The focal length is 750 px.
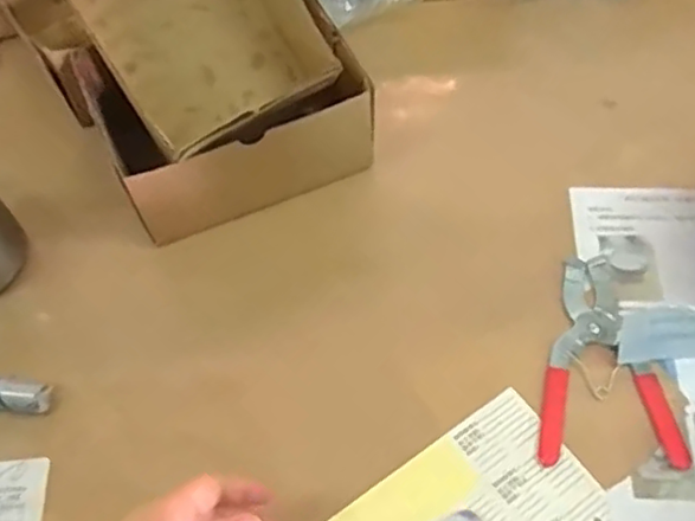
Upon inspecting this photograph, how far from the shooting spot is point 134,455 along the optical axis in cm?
53.1

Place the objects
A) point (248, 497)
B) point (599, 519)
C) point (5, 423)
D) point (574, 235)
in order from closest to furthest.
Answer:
point (248, 497) → point (599, 519) → point (5, 423) → point (574, 235)

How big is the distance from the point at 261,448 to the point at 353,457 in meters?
0.066

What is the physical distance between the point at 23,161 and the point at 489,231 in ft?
1.362

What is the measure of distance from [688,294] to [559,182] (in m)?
0.137

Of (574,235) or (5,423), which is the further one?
(574,235)

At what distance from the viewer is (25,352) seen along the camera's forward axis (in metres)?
0.571

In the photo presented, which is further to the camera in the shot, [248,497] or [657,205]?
[657,205]

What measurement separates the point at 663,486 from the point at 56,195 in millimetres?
526

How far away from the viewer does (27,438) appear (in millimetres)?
540

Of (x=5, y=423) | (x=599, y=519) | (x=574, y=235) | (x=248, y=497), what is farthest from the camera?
(x=574, y=235)

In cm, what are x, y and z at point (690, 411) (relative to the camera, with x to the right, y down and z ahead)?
(23.7, 10.4, 51.9)

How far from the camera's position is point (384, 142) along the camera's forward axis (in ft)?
2.103

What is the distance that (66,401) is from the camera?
55.2cm

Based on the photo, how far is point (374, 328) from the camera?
1.879 ft

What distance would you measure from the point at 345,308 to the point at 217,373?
0.358 feet

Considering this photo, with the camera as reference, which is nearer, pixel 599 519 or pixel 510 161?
pixel 599 519

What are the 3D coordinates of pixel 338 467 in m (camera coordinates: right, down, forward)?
(-0.007, 0.142, 0.516)

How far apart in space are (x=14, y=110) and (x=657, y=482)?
2.054ft

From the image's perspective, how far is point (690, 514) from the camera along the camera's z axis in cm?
48.3

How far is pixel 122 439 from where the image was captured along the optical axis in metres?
0.537

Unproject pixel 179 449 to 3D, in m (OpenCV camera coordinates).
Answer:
(-0.120, 0.135, 0.534)

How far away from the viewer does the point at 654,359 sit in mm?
536
